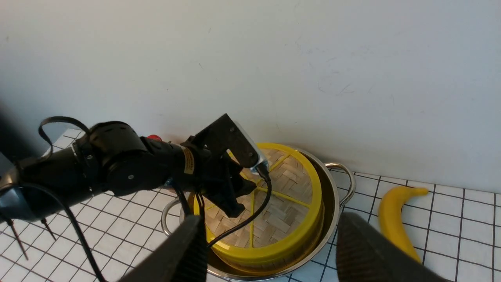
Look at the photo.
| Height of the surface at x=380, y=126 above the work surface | 13 centimetres |
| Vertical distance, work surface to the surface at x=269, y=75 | 23 centimetres |
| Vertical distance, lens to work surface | 58 centimetres |
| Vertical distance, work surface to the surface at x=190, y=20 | 33 centimetres |
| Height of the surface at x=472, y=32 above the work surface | 30 centimetres |
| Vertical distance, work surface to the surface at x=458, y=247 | 0 centimetres |
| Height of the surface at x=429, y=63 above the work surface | 26 centimetres |
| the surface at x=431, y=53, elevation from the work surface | 27 centimetres |
